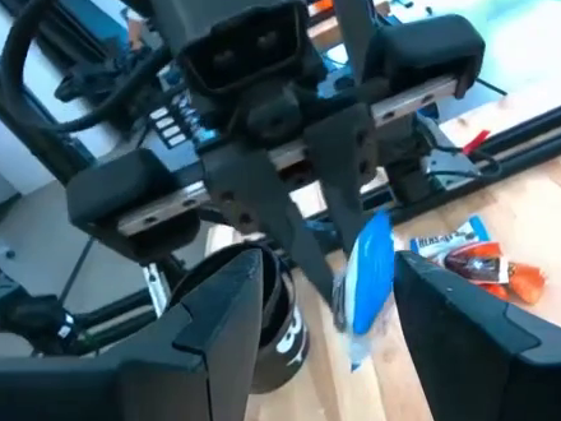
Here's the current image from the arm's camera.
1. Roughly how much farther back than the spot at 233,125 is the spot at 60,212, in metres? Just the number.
3.660
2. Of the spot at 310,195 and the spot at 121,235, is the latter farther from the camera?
no
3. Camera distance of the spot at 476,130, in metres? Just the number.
0.627
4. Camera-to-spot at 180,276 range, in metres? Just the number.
0.583
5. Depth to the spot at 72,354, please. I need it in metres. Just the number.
0.671
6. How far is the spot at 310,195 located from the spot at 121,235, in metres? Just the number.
0.528
